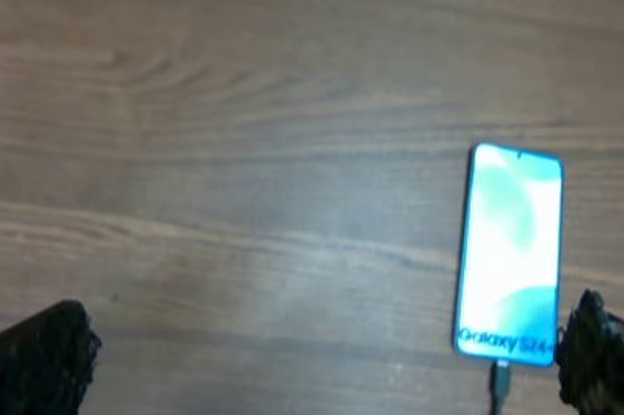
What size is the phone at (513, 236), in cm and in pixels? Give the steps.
Physical span ≈ 15.7 cm
Edges: (502, 360), (522, 151)
Span in the image = √((522 − 502)² + (360 − 151)²) = 210 px
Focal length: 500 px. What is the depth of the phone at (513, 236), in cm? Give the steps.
Depth = focal length × physical span ÷ span in the image = 500 × 15.7 ÷ 210 = 37.4 cm
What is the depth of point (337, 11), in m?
0.415
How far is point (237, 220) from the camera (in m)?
0.358
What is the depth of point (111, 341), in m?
0.327
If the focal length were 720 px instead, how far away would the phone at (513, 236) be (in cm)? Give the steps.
Depth = focal length × physical span ÷ span in the image = 720 × 15.7 ÷ 210 = 53.8 cm
